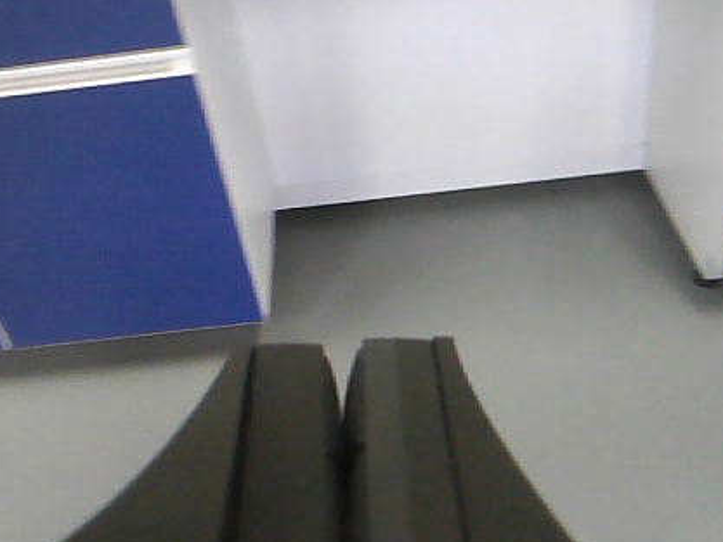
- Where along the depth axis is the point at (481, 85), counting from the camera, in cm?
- Close to 140.5 centimeters.
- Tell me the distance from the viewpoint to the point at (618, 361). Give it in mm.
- It's 1200 millimeters away.
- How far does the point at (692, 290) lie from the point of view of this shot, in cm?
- The camera is 128.2 centimeters from the point at (692, 290).
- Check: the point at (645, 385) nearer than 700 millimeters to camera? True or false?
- False.
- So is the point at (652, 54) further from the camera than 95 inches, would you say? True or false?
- False.
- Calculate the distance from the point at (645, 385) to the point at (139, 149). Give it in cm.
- I'd say 72.8 centimeters.
